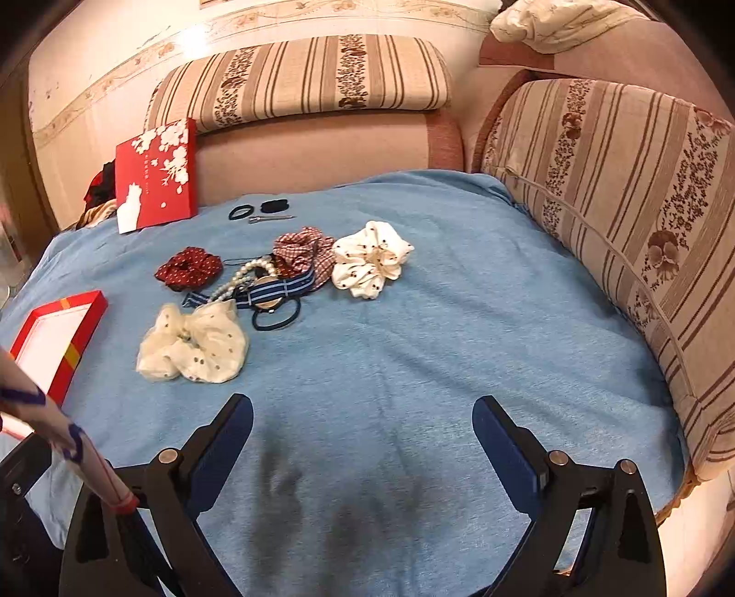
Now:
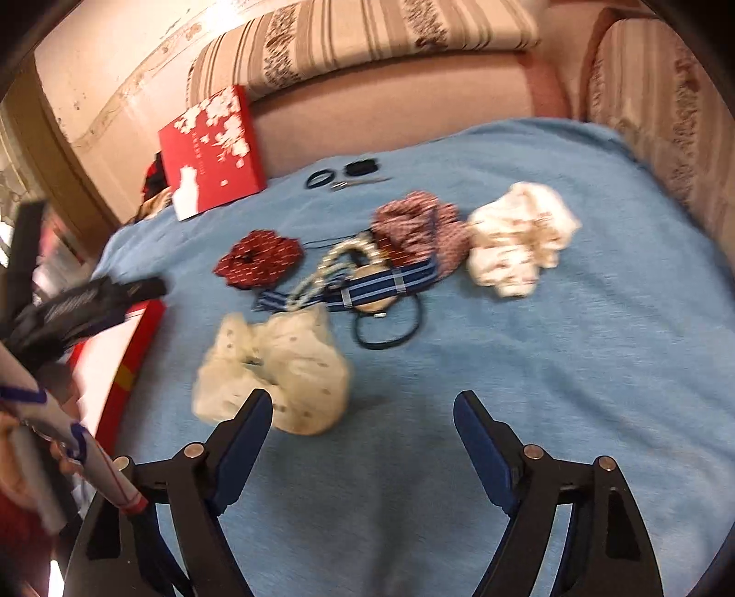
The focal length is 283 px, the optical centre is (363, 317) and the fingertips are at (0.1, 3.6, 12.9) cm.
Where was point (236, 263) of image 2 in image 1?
[173, 270]
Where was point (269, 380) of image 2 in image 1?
[194, 345]
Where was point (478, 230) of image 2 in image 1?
[336, 252]
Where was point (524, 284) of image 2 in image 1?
[369, 289]
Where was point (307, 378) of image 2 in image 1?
[219, 343]
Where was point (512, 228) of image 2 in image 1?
[360, 251]
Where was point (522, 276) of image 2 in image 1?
[367, 283]
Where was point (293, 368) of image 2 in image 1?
[210, 336]
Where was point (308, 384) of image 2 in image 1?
[219, 347]
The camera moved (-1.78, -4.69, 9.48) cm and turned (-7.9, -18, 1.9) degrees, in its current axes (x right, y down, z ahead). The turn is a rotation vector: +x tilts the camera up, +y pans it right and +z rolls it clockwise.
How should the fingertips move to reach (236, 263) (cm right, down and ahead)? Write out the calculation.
Same point in image 1: (173, 270)
Lens distortion: too large to triangulate
Depth ≈ 25.4 cm
Right of the camera ≈ -12.4 cm
Down from the camera ≈ -5.2 cm
From the fingertips = (right, down, depth) - fingertips = (-12.4, -5.2, 25.4) - (0.1, 3.6, 12.9) = (-12.5, -8.8, 12.5) cm
Between the fingers? no
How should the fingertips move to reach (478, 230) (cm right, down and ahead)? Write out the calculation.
Same point in image 1: (336, 252)
Lens distortion: too large to triangulate
Depth ≈ 16.7 cm
Right of the camera ≈ 7.5 cm
Down from the camera ≈ -5.6 cm
From the fingertips = (right, down, depth) - fingertips = (7.5, -5.6, 16.7) - (0.1, 3.6, 12.9) = (7.4, -9.2, 3.8) cm
Between the fingers? no
